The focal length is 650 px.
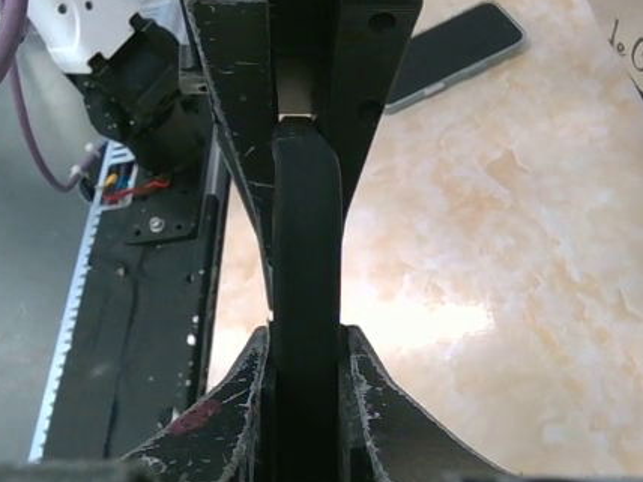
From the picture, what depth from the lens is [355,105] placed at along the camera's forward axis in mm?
197

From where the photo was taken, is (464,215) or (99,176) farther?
(99,176)

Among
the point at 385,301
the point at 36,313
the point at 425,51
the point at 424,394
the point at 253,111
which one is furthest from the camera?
the point at 425,51

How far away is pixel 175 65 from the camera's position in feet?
1.764

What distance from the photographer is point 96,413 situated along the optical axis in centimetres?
50.2

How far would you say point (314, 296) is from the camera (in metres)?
0.114

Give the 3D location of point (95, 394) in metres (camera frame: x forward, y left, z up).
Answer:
(0.512, 0.178, -0.121)

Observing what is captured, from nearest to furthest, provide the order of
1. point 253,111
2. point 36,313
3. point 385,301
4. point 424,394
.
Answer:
point 253,111, point 424,394, point 385,301, point 36,313

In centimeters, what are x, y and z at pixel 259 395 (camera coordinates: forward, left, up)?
(10.0, 1.0, -2.4)

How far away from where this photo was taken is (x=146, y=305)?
1.797 feet

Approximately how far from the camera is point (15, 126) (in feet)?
2.407

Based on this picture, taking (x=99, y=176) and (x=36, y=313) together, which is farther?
(x=99, y=176)

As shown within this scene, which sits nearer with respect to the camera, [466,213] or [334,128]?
[334,128]

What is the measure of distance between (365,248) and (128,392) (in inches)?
8.60

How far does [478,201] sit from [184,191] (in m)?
0.265

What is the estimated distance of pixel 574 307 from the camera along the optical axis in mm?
451

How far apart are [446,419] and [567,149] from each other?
24.2cm

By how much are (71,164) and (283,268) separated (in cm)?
62.2

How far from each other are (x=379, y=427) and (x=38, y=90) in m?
0.779

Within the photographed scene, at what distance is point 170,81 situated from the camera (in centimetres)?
54.0

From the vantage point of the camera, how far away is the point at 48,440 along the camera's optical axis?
0.500m

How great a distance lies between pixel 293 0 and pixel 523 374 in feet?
1.088

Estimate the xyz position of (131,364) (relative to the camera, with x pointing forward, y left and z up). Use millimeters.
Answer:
(520, 152, -99)
